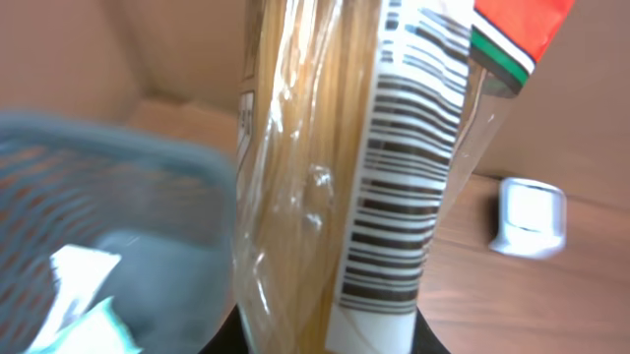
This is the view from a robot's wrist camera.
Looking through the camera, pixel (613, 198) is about six hundred forty-one millimetres away.
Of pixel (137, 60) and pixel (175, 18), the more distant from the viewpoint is pixel (137, 60).
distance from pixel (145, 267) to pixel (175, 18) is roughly four hundred two millimetres
